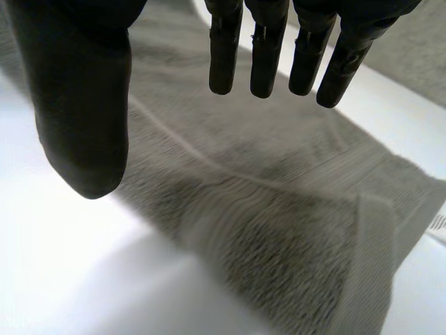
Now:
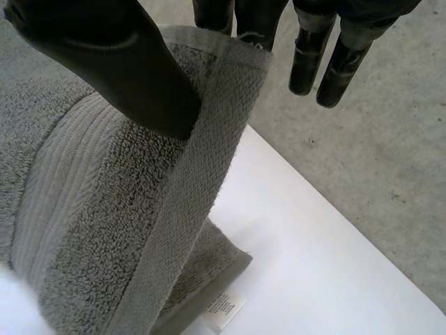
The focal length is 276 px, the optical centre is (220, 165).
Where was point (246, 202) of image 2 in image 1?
[399, 137]
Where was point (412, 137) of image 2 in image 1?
out of view
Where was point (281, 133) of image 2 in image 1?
[405, 64]
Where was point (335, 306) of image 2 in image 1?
out of view
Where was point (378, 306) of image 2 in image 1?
out of view
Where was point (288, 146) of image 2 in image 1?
[416, 76]
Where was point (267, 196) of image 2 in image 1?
[416, 130]
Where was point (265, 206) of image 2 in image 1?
[419, 140]
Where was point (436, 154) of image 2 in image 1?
out of view
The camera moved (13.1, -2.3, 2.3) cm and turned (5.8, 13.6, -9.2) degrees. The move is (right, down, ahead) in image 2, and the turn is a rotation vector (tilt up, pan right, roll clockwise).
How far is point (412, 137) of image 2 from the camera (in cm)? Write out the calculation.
Same point in image 1: out of view, so can't triangulate
Estimated depth: about 52.6 cm
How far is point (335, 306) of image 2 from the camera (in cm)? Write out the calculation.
Same point in image 1: out of view, so can't triangulate
Estimated depth: about 38.3 cm
